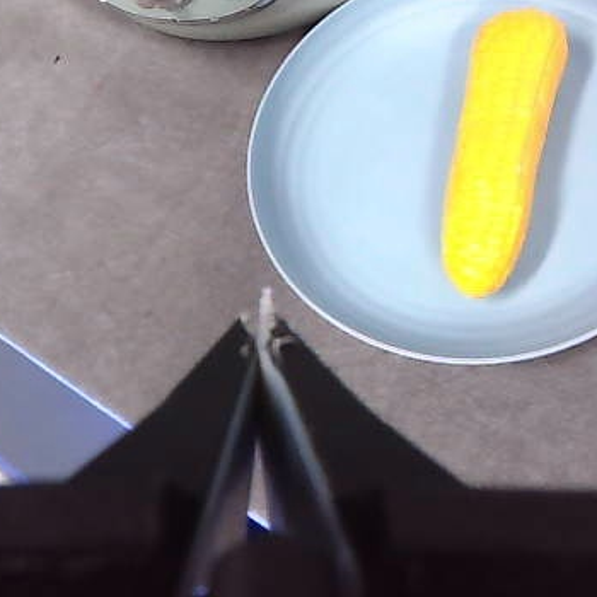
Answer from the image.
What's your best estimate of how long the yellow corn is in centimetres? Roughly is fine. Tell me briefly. The length of the yellow corn is about 13cm.
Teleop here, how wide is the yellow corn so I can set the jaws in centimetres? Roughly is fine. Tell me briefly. The yellow corn has a width of 3cm.
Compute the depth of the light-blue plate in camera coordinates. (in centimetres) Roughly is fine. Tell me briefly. The depth at the light-blue plate is 39cm.
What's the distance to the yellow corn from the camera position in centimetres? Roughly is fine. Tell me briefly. The camera is separated from the yellow corn by 33cm.
